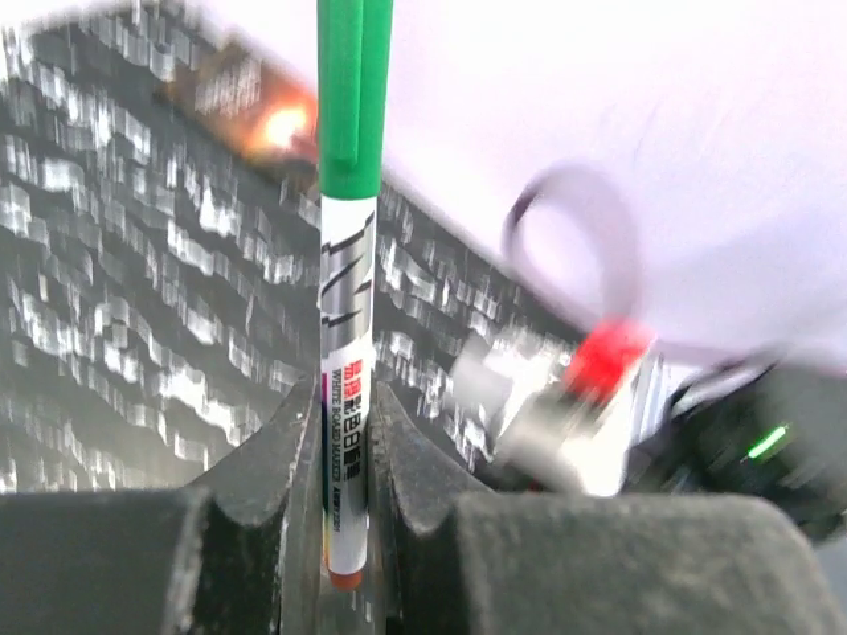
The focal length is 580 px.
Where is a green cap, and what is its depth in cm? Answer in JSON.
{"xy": [342, 131], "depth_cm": 9.2}
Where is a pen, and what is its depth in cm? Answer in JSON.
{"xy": [361, 78], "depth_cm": 8.8}
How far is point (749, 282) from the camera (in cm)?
62.2
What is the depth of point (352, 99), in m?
0.090
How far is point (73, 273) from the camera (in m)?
0.455
